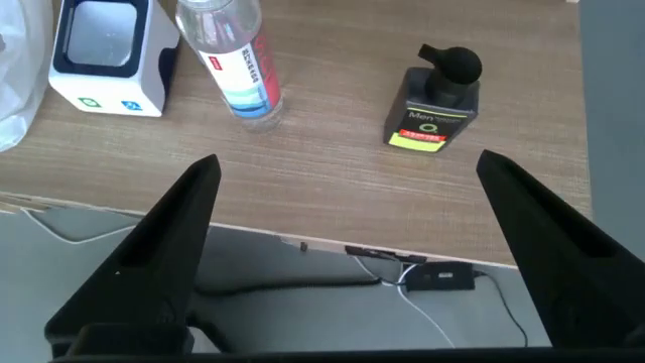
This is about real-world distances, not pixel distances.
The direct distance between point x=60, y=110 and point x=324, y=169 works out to 0.309 m.
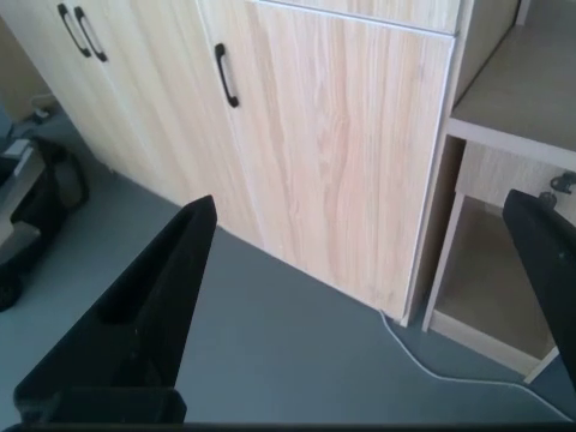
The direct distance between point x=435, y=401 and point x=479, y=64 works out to 0.755 m.
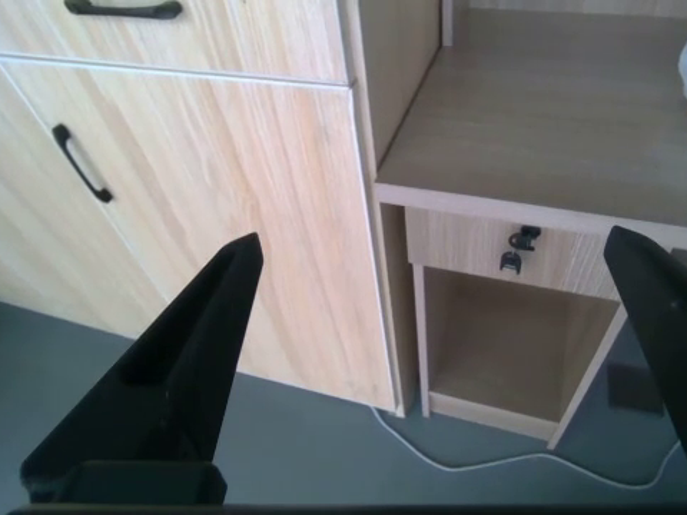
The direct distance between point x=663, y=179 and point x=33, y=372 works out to 1.368 m.
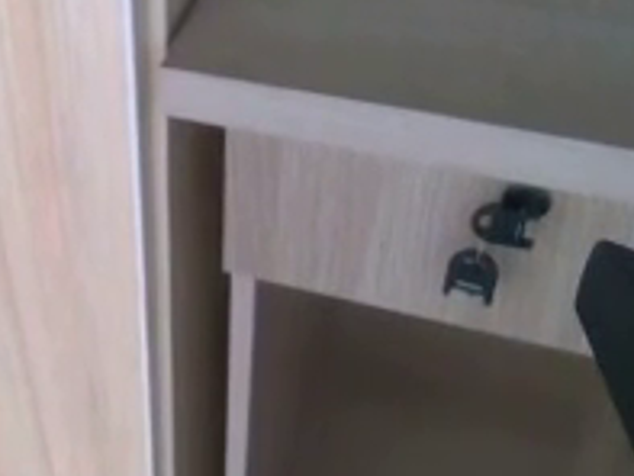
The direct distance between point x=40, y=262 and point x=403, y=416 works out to 0.520 m.
